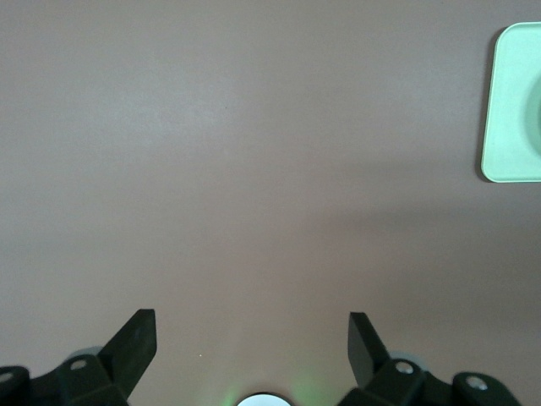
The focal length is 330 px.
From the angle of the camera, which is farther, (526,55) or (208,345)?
(208,345)

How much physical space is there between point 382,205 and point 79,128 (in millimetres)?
578

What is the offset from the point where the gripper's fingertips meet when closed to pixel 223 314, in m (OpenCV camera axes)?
(-0.090, 0.156, 0.500)

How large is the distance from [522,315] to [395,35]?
0.593 meters

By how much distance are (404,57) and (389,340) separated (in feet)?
1.772

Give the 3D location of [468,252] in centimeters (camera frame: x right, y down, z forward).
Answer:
(37.7, 8.8, 62.6)

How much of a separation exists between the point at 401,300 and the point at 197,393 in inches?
18.77

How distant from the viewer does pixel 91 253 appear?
644mm

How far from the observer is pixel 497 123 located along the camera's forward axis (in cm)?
57.7

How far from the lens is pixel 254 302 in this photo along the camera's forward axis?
2.155ft

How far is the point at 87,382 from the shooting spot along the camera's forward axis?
0.324ft

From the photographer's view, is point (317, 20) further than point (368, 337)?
Yes

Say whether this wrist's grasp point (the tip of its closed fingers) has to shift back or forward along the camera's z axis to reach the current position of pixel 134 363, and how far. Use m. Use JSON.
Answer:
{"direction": "back", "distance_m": 0.034}

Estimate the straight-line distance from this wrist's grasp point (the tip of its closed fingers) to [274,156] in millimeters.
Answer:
461

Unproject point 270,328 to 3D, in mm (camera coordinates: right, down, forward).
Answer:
(-6, 249, 668)

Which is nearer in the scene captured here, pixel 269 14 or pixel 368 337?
pixel 368 337

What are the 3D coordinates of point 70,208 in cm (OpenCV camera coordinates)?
(-39.0, 0.4, 62.6)

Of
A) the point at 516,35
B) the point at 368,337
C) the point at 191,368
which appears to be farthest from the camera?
the point at 191,368

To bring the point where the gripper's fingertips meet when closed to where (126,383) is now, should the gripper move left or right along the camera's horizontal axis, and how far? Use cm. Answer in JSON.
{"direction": "left", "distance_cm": 4.5}

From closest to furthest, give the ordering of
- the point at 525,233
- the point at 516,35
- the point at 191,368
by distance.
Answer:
the point at 516,35 < the point at 525,233 < the point at 191,368

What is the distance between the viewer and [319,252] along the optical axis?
63.3 centimetres

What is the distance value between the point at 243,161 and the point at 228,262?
0.654ft

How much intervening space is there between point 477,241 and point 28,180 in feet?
2.831

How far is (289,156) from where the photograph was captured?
23.56 inches

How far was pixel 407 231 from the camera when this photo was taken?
621 millimetres

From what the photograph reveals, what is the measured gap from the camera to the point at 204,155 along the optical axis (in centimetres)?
60.1

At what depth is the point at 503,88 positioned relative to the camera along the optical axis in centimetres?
56.5
